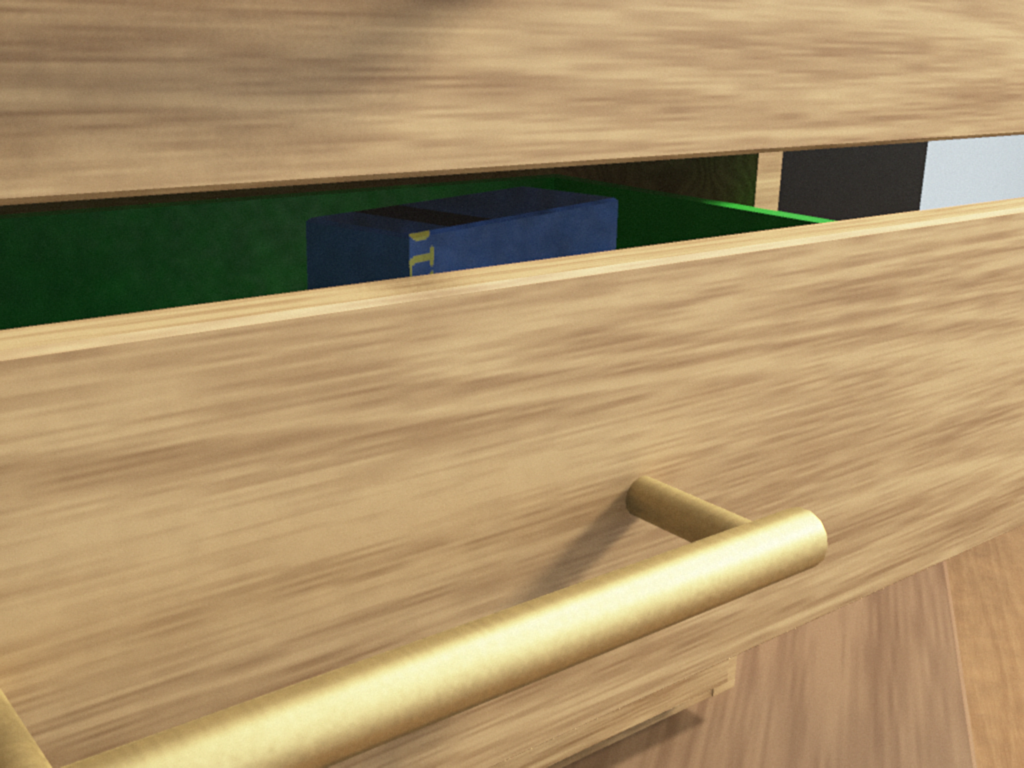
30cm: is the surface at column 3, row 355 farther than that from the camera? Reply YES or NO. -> NO
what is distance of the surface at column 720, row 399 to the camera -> 22.7cm
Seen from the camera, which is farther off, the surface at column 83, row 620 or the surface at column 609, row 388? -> the surface at column 609, row 388
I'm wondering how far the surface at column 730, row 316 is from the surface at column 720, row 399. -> 1.7cm
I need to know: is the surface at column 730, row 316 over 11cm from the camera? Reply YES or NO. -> YES
